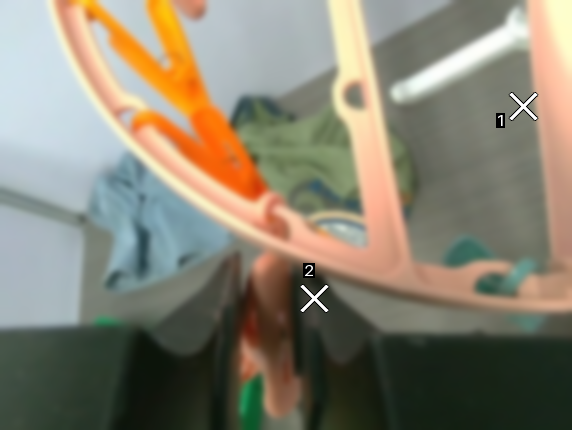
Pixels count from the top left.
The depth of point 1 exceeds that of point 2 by four hundred six millimetres.
